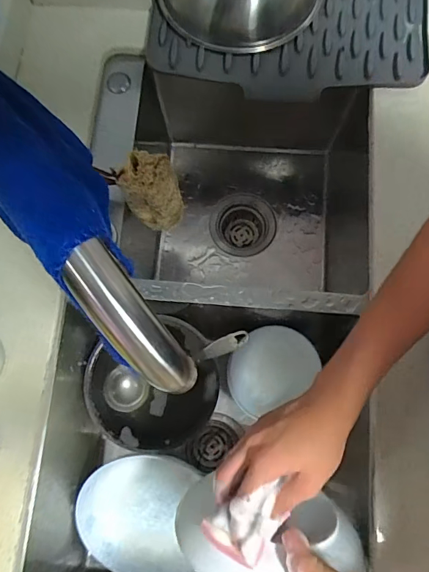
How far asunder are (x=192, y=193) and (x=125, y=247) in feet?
0.48

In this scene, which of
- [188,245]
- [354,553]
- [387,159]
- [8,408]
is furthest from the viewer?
[188,245]

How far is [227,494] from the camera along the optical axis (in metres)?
0.40

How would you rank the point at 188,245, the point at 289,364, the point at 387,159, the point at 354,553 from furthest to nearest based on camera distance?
the point at 188,245, the point at 289,364, the point at 387,159, the point at 354,553

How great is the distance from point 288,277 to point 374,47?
1.111 feet

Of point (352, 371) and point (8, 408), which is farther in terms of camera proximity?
point (8, 408)

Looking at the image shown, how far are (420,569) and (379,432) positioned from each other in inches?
5.07

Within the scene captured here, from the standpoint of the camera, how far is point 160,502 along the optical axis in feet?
1.99

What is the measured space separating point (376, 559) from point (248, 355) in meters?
0.27

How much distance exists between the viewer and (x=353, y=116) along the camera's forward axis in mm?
710

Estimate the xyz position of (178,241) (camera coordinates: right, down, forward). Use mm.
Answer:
(-58, -71, 707)

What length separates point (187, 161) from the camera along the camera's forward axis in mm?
745

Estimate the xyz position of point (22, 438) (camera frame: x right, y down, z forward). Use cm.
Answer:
(-20.4, 16.3, 47.4)

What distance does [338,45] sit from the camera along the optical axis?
56.1 cm

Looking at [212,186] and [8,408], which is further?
[212,186]

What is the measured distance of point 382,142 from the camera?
551mm

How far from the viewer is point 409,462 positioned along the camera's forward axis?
45.1 centimetres

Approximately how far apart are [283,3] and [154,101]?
0.759ft

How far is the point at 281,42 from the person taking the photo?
567 mm

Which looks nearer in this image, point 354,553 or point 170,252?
point 354,553

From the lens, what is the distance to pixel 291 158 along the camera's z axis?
0.75 metres

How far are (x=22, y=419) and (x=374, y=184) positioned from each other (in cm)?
48.5

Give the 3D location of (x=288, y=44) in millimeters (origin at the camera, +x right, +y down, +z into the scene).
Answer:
(94, -306, 565)
